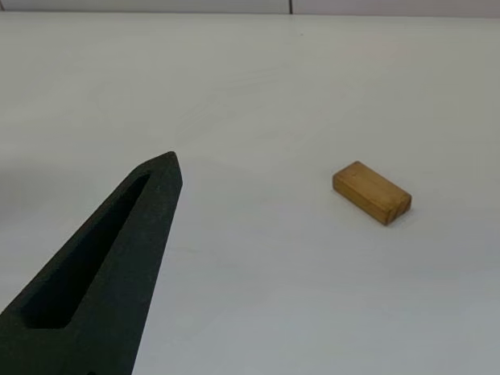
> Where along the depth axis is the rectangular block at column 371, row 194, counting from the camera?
396 mm
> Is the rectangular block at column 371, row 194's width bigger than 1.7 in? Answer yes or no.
no
